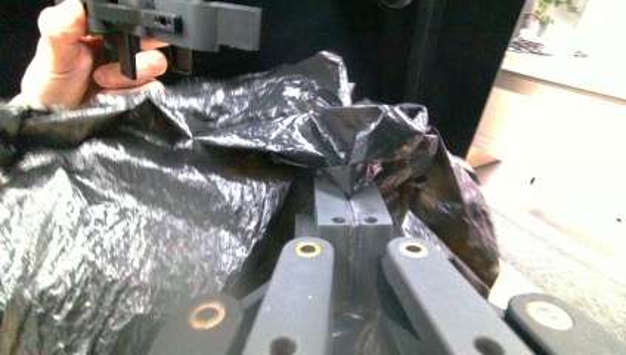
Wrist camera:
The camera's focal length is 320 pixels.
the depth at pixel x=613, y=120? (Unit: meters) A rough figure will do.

1.2 metres

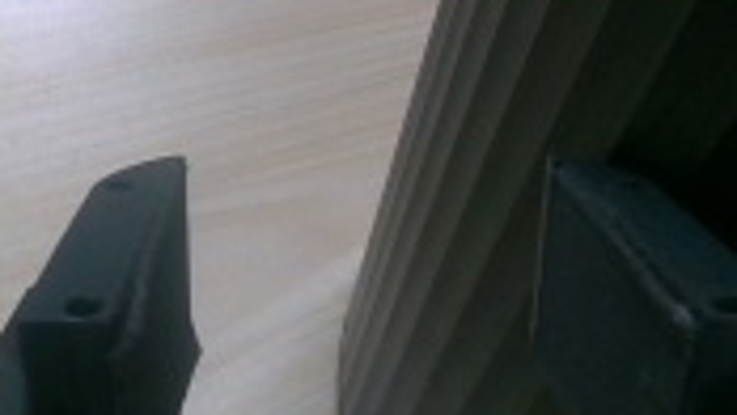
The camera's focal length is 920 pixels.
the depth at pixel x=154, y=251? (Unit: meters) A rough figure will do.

0.1 metres

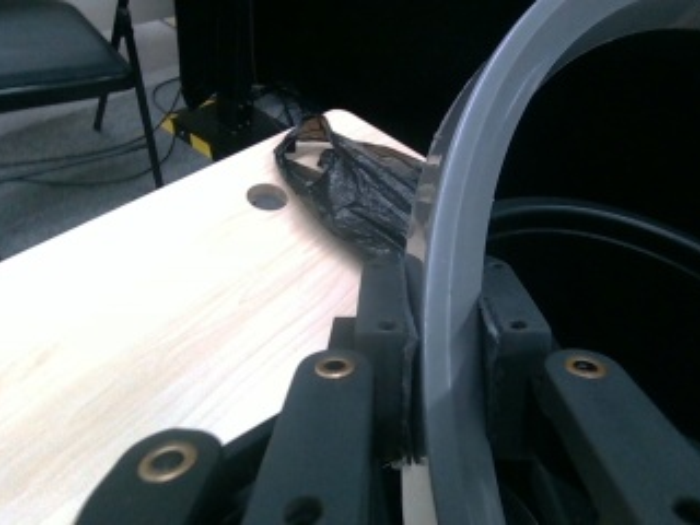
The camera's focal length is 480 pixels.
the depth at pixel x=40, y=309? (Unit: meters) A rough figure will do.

0.4 metres

